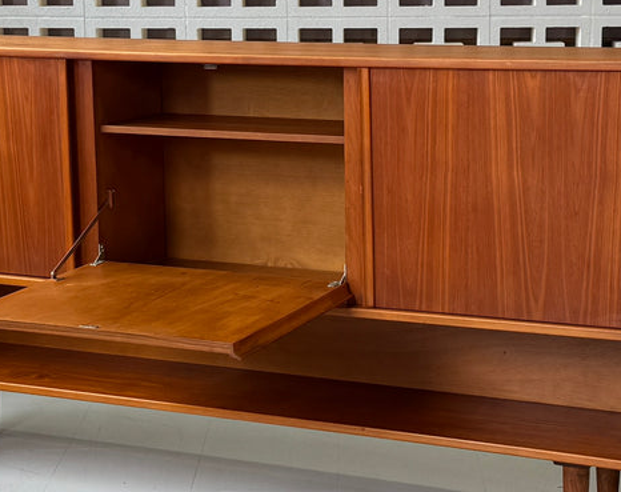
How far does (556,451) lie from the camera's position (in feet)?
10.2

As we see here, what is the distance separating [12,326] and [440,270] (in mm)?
999

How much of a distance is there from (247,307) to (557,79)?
0.86m

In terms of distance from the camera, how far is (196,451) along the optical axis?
398cm

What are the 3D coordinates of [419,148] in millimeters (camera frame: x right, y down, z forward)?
(254, -228, 3134)

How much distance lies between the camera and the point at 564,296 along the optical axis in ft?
10.0

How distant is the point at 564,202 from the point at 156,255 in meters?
1.33

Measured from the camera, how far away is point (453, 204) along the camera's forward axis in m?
3.13

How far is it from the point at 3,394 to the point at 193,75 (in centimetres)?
137

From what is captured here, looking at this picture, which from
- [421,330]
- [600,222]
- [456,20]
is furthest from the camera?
[456,20]

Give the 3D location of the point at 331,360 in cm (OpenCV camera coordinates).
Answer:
(6, 32, 373)

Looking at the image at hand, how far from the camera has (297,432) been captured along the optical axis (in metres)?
4.17

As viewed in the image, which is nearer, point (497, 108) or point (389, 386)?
point (497, 108)

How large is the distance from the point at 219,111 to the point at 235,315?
3.16ft

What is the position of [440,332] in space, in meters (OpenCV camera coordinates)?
(0.35, 0.23, 3.60)

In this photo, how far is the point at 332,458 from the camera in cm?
393

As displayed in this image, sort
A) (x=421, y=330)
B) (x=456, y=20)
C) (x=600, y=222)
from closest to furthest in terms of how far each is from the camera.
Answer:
1. (x=600, y=222)
2. (x=421, y=330)
3. (x=456, y=20)

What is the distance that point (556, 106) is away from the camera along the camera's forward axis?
117 inches

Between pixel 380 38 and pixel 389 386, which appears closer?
pixel 389 386

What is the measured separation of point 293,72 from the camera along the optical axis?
3.66 metres

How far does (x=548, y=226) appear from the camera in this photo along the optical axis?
3042mm

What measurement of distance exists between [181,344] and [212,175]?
42.2 inches
